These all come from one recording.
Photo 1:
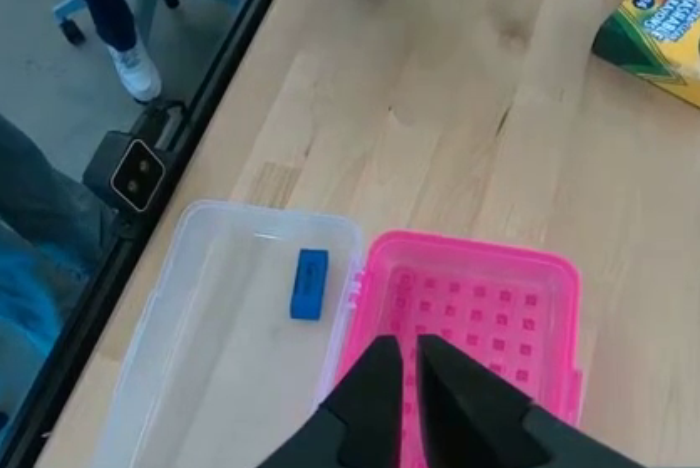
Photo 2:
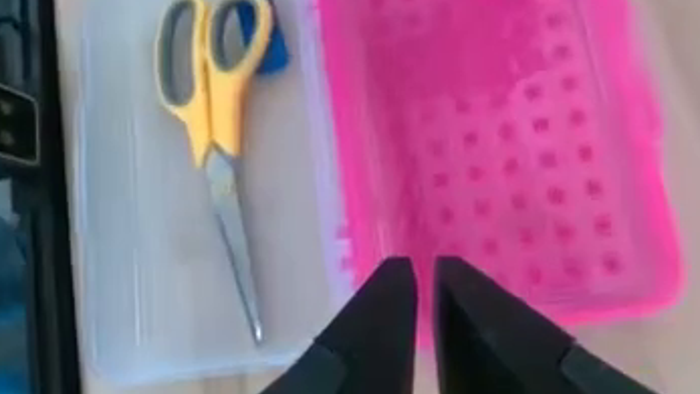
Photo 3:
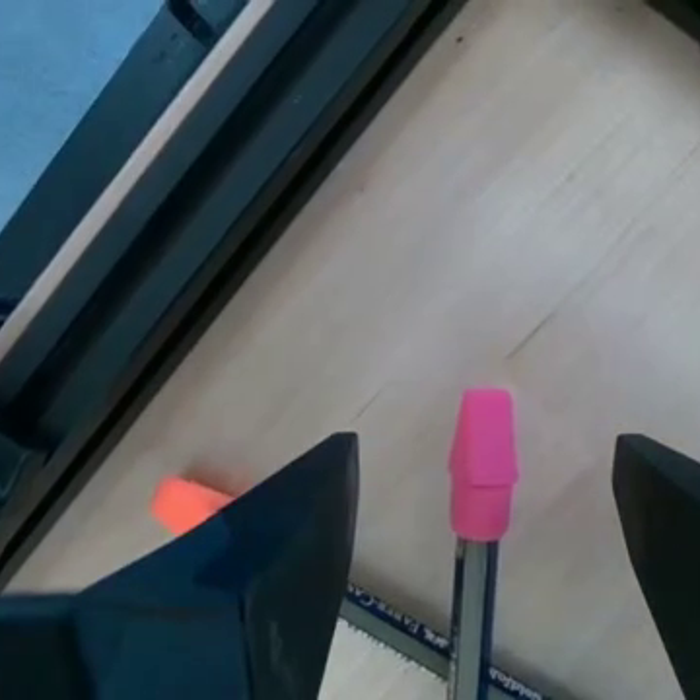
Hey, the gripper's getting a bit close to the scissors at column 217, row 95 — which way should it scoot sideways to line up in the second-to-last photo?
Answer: Left.
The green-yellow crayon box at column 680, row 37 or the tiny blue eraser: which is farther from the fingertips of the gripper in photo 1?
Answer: The green-yellow crayon box.
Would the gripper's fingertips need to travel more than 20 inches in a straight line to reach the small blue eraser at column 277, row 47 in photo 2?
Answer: No.
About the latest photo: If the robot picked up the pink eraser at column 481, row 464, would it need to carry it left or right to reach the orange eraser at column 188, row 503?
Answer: Left.
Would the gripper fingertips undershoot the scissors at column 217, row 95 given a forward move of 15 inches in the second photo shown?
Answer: No.
